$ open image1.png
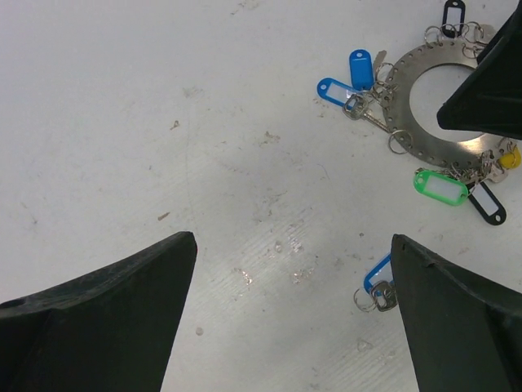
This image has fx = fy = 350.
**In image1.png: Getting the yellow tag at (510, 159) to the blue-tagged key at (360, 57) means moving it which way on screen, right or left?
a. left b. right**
a

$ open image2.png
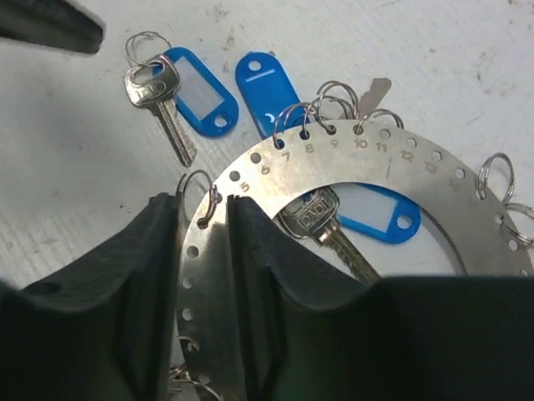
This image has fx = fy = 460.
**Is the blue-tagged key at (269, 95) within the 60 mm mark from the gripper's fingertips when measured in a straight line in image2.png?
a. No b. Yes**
a

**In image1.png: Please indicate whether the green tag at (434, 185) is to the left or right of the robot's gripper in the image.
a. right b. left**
a

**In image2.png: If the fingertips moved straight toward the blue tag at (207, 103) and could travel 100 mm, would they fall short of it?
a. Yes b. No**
b

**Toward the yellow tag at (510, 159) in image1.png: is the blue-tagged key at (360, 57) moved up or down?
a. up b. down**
b

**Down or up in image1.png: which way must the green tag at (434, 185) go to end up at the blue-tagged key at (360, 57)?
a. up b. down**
a

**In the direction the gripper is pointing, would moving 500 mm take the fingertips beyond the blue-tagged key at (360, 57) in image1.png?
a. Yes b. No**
a

